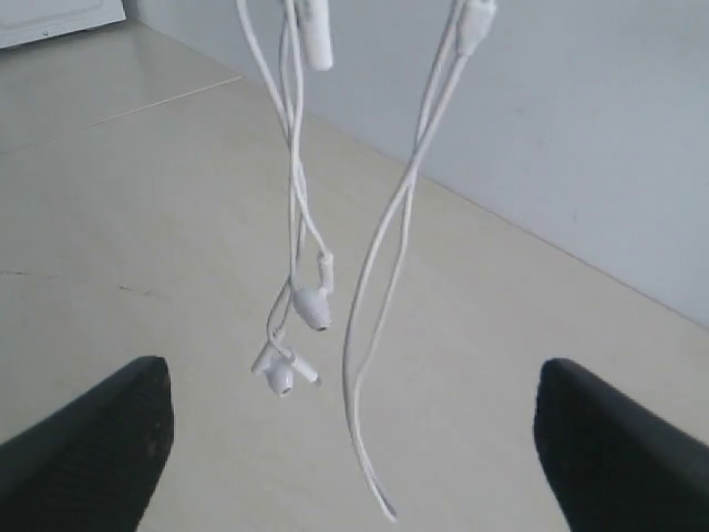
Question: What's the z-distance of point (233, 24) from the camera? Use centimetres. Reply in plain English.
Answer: Depth: 87.6 cm.

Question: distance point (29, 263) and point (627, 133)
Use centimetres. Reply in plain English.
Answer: That's roughly 57.7 cm.

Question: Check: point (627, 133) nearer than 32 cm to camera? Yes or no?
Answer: no

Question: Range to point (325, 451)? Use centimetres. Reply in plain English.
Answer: Looks like 39.5 cm.

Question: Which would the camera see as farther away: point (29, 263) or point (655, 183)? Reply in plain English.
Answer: Looks like point (29, 263).

